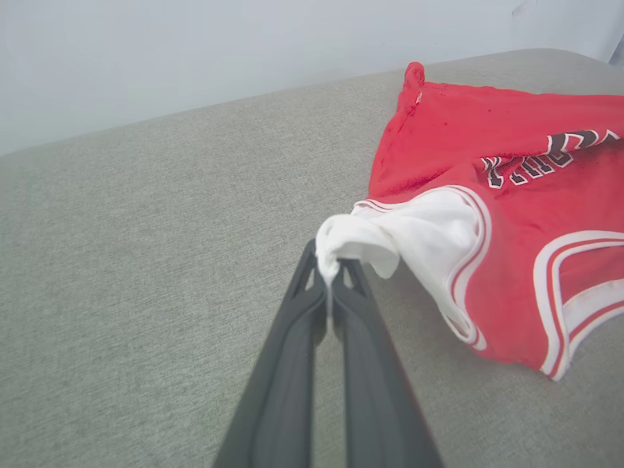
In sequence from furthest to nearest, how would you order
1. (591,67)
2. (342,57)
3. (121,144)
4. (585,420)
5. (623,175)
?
(342,57) → (591,67) → (121,144) → (623,175) → (585,420)

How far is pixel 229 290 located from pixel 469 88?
1.210 ft

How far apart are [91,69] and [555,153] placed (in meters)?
0.647

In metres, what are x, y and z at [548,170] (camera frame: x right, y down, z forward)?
(0.218, -0.058, 0.269)

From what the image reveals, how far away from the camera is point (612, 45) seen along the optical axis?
2.884ft

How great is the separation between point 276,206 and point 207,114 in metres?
0.204

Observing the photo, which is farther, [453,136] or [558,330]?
[453,136]

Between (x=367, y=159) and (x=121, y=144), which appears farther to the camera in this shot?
(x=121, y=144)

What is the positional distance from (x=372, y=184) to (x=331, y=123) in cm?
12.0

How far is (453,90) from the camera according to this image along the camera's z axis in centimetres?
36.6

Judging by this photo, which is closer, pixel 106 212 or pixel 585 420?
pixel 585 420

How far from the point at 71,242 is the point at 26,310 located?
2.23 inches

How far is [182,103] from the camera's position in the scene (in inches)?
23.10

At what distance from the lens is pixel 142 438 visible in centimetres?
16.9

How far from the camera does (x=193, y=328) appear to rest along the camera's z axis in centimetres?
20.2

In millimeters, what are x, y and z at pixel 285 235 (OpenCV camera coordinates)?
(-20, 1, 242)

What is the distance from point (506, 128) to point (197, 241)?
1.013ft

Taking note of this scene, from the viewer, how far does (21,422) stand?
17.6cm

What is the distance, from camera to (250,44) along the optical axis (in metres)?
0.555

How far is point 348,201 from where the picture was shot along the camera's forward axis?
26.2cm

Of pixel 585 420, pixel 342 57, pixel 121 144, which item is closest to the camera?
pixel 585 420

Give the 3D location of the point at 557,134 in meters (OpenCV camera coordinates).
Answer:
(0.225, -0.092, 0.265)

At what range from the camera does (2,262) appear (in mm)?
249
